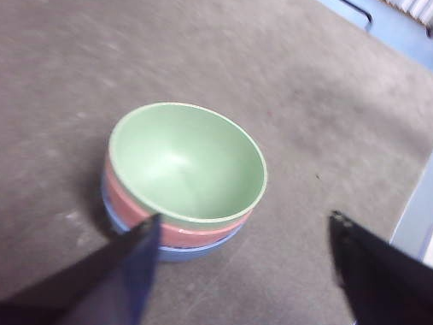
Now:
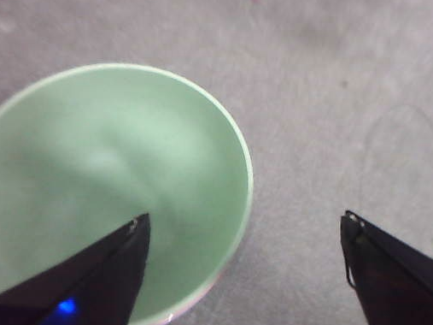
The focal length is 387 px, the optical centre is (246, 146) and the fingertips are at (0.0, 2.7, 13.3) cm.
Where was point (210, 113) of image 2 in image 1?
[245, 150]
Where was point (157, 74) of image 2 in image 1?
[216, 117]
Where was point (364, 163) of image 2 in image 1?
[322, 225]
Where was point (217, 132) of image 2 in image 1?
[246, 162]
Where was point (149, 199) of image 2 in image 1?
[188, 194]
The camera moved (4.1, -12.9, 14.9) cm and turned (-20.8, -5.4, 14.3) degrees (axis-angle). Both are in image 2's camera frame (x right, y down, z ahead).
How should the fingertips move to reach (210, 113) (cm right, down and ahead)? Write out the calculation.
Same point in image 1: (245, 150)
Lens distortion: small
Corrected for the turn = (245, 150) rotated by (20.8, 5.4, -14.3) degrees = (265, 0)
Shift in y = 0 - 113 = -113 px
Pixels from centre = 0 - 146 = -146 px
Depth = (focal length · move down - pixels from centre · move ahead) / shift = (387 · (-12.9) - (-146) · 14.9) / (-113) = (-4992.3 - (-2175.4)) / (-113) = -2816.9 / (-113) = 24.9 cm
Right of the camera = (x - centre x) · depth / focal length = (210 - 246) · 24.9 / 387 = -2.3 cm
Down from the camera = (y - centre y) · depth / focal length = (113 - 146) · 24.9 / 387 = -2.1 cm
From the fingertips = (right, down, depth) - fingertips = (-2.3, -2.1, 24.9) - (0.0, 2.7, 13.3) = (-2.3, -4.8, 11.6) cm
Between the fingers? no
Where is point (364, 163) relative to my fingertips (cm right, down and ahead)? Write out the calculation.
Same point in image 1: (322, 225)
Lens distortion: small
Corrected for the turn = (322, 225) rotated by (20.8, 5.4, -14.3) degrees = (361, 58)
Shift in y = 58 - 163 = -105 px
Pixels from centre = 58 - 146 = -88 px
Depth = (focal length · move down - pixels from centre · move ahead) / shift = (387 · (-12.9) - (-88) · 14.9) / (-105) = (-4992.3 - (-1311.2)) / (-105) = -3681.1 / (-105) = 35.1 cm
Right of the camera = (x - centre x) · depth / focal length = (364 - 246) · 35.1 / 387 = 10.7 cm
Down from the camera = (y - centre y) · depth / focal length = (163 - 146) · 35.1 / 387 = 1.5 cm
From the fingertips = (right, down, depth) - fingertips = (10.7, 1.5, 35.1) - (0.0, 2.7, 13.3) = (10.7, -1.2, 21.8) cm
Between the fingers? no
